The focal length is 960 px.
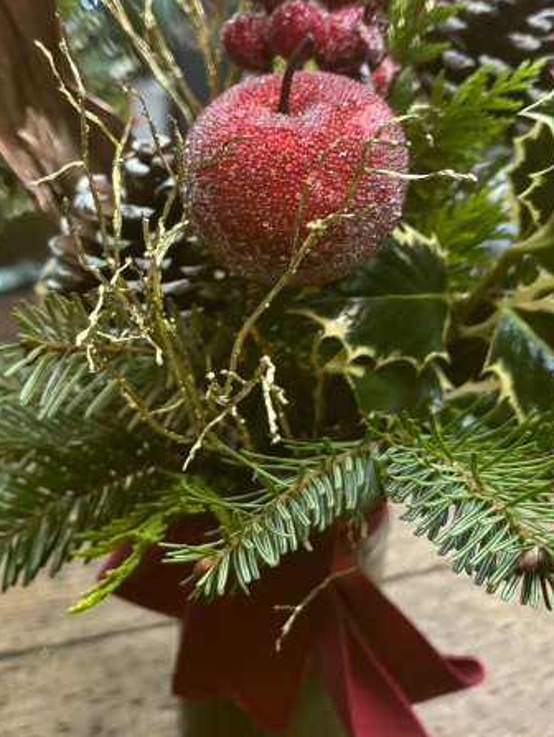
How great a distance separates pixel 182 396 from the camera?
0.27 metres

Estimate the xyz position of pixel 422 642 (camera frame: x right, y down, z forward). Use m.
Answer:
(0.05, 0.10, 0.34)

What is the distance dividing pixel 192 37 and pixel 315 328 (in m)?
0.53

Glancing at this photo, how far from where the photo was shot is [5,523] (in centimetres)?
32

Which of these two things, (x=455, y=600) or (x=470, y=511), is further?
(x=455, y=600)

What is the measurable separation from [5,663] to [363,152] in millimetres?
311

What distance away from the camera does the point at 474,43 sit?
0.41m

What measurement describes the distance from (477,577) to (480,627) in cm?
25

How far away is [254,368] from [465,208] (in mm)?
85

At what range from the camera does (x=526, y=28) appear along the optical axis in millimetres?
403

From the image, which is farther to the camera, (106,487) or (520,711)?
(520,711)

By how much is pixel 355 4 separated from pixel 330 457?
127 millimetres

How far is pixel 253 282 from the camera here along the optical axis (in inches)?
11.3

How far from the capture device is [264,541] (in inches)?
9.5

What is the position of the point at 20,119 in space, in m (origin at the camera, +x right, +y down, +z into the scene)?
(-0.08, -0.08, 0.30)

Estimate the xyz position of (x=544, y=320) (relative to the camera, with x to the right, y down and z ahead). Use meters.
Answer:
(0.08, -0.01, 0.28)

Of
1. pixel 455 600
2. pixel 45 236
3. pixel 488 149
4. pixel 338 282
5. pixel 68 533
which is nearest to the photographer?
pixel 338 282

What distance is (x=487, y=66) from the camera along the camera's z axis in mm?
297

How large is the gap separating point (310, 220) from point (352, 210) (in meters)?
0.01

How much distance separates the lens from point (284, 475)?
29 cm

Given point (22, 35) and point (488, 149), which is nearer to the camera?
point (22, 35)

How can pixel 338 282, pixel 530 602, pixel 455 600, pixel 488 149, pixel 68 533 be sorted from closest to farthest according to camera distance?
1. pixel 530 602
2. pixel 338 282
3. pixel 68 533
4. pixel 488 149
5. pixel 455 600

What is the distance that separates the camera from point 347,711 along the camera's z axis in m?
0.32
